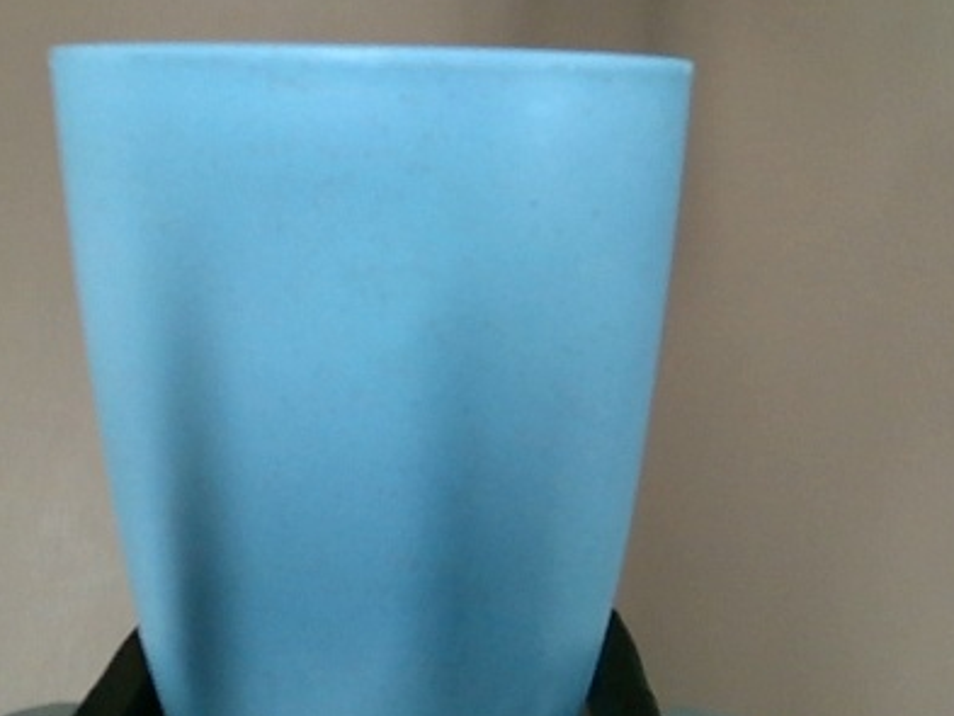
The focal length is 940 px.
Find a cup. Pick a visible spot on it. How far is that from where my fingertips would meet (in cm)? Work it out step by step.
Where the fingertips would meet: pixel (385, 647), depth ~ 16.4 cm
Cup: pixel (379, 404), depth ~ 9.4 cm
Ahead = object depth - fingertip depth = 9.4 - 16.4 = -7.0 cm
Right of the fingertips ~ 0.4 cm
Down from the fingertips ~ -5.1 cm
Total distance = sqrt(ahead**2 + right**2 + down**2) = sqrt((-7.0)**2 + 0.4**2 + (-5.1)**2) = 8.7 cm
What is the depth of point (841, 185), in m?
0.622
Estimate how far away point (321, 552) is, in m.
0.102
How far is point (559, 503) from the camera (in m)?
0.107
